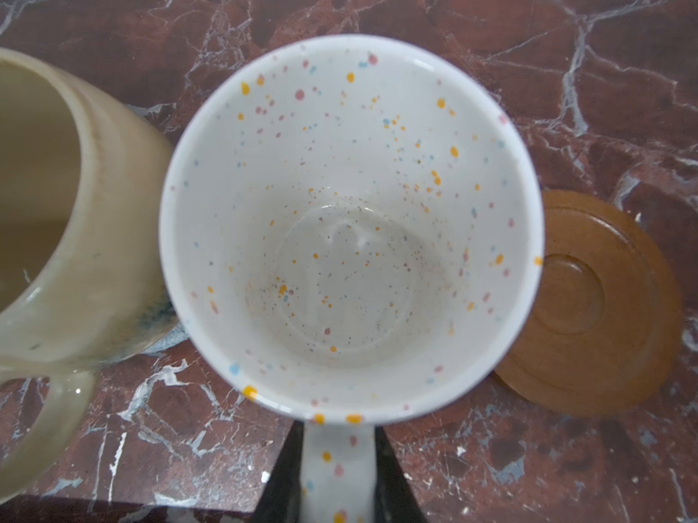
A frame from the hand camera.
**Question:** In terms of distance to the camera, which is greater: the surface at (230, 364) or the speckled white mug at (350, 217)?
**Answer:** The speckled white mug at (350, 217) is the farther one.

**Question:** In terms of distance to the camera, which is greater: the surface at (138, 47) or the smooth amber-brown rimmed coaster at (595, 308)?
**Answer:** The surface at (138, 47) is the farther one.

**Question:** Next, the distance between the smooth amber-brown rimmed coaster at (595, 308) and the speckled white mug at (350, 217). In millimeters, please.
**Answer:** 134 millimeters or so.

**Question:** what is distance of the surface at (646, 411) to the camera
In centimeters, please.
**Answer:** Roughly 15.9 centimeters from the viewpoint.

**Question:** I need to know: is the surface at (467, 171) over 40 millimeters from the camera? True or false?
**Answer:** True

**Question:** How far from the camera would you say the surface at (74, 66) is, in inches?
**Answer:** Close to 7.6 inches.

